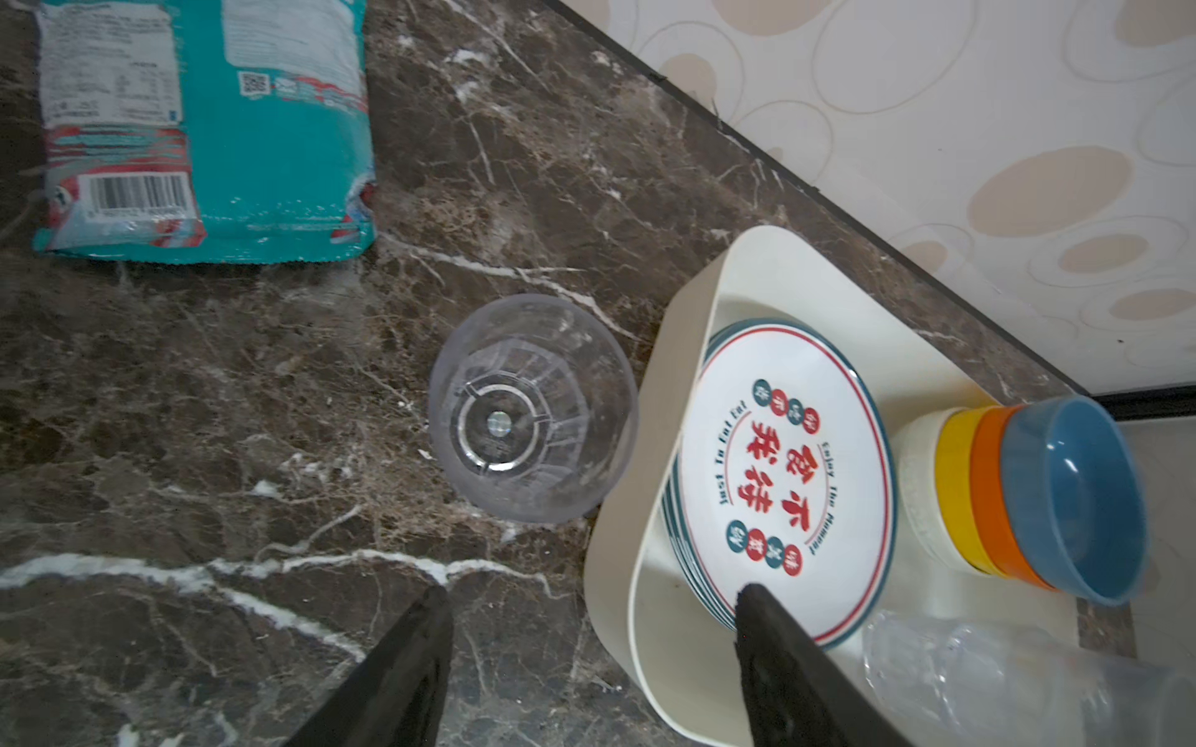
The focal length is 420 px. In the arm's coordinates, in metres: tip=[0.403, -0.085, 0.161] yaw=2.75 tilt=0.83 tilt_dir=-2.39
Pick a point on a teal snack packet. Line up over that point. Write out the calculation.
Teal snack packet: at (205, 117)
Spot straight below the gripper: (475, 547)
Offset right in the image ≈ -0.137 m
Offset up in the image ≈ 0.179 m
Image right, in the arm's axes = (cos(yaw), sin(yaw)) = (cos(2.75), sin(2.75)) = (-0.924, 0.382)
Image up, in the arm's axes = (-sin(yaw), cos(yaw)) = (-0.382, -0.924)
Move = offset right × image right + offset up × image up = -0.137 × (-0.924, 0.382) + 0.179 × (-0.382, -0.924) = (0.058, -0.218) m
Target = tip + move = (0.403, -0.085) + (0.058, -0.218) = (0.461, -0.303) m
Distance to move = √(0.058² + (-0.218)²) = 0.226 m
Already lined up (within 0.02 m)? 0.226 ≥ 0.02, so no
